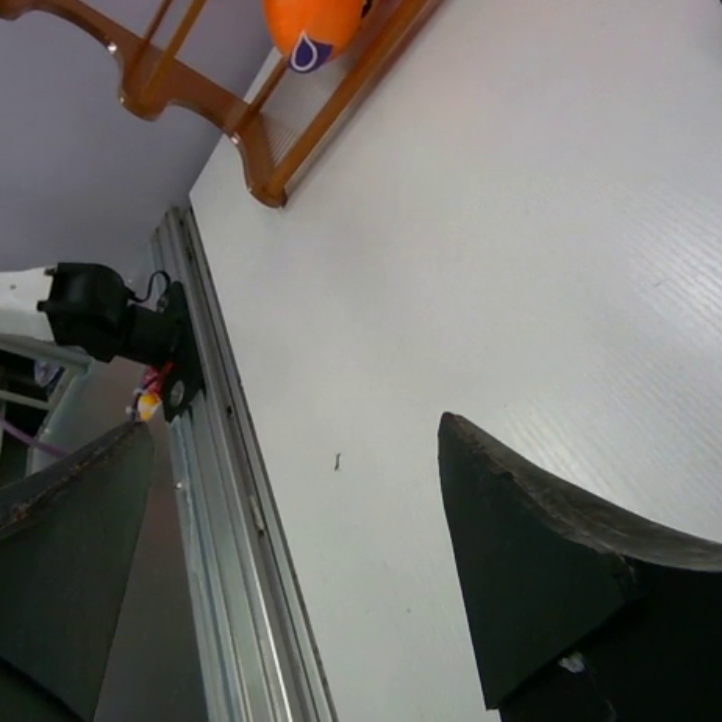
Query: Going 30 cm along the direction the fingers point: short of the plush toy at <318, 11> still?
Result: Yep.
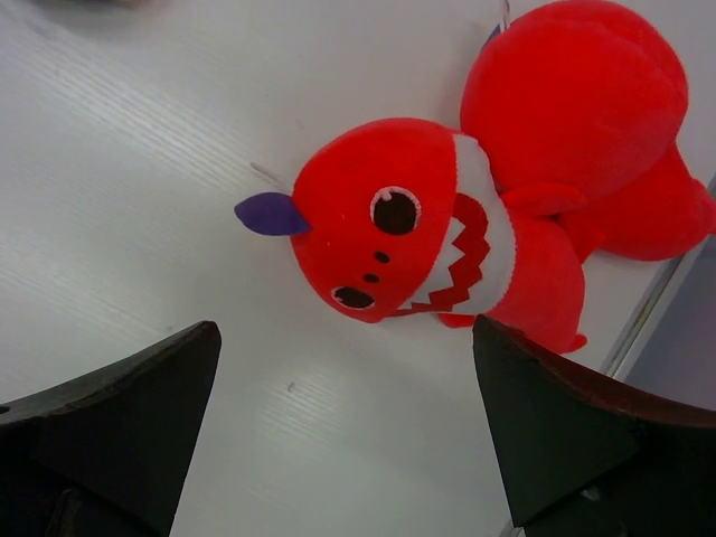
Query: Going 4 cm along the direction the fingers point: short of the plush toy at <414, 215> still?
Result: Yep.
